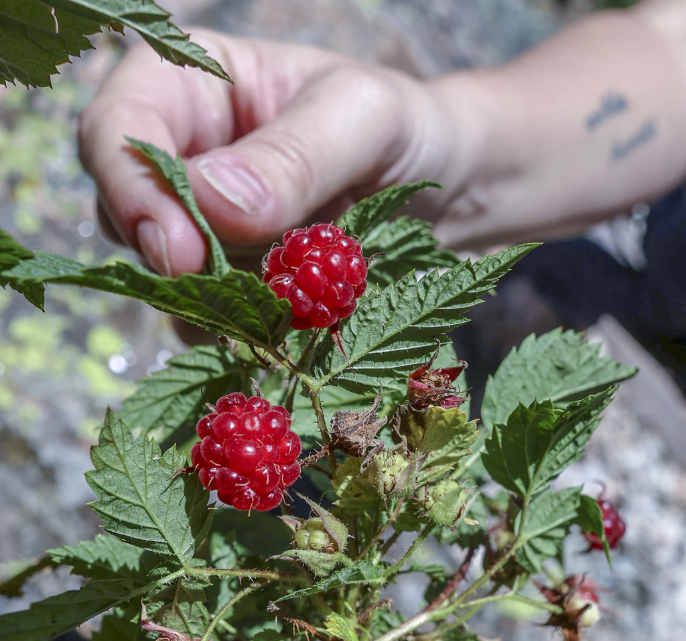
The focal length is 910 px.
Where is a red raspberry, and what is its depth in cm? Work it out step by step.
Pixel: (247, 452)
Endpoints: (228, 394), (264, 511)
Apparent size = √((264 − 228)² + (511 − 394)²) = 122 px
Actual size ≈ 1.7 cm
Depth = focal length × actual size ÷ apparent size = 910 × 1.7 ÷ 122 = 12.7 cm
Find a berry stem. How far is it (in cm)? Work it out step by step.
Pixel: (321, 424)
Endpoints: (306, 381), (335, 473)
Apparent size = √((335 − 306)² + (473 − 381)²) = 96 px
Actual size ≈ 1.3 cm
Depth = focal length × actual size ÷ apparent size = 910 × 1.3 ÷ 96 = 12.3 cm
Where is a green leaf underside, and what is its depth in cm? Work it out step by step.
Pixel: (177, 295)
Endpoints: (5, 272), (291, 317)
Apparent size = √((291 − 5)² + (317 − 272)²) = 290 px
Actual size ≈ 3.7 cm
Depth = focal length × actual size ÷ apparent size = 910 × 3.7 ÷ 290 = 11.6 cm
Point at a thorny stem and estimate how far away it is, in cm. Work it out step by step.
Pixel: (243, 575)
Endpoints: (188, 571), (301, 579)
Apparent size = √((301 − 188)² + (579 − 571)²) = 113 px
Actual size ≈ 1.6 cm
Depth = focal length × actual size ÷ apparent size = 910 × 1.6 ÷ 113 = 12.9 cm
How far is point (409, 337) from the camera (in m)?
0.131
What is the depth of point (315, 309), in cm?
12.5
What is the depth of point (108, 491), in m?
0.131
